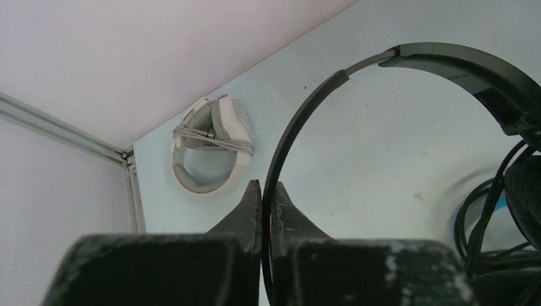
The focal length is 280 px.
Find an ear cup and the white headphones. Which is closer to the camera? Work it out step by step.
Ear cup: pixel (523, 174), depth ~ 11.7 cm
White headphones: pixel (215, 127), depth ~ 50.6 cm
Compare the depths: 11.7 < 50.6
Closer to the camera: ear cup
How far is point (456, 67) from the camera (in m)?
0.108
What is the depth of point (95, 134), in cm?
65.4
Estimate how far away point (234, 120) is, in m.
0.503
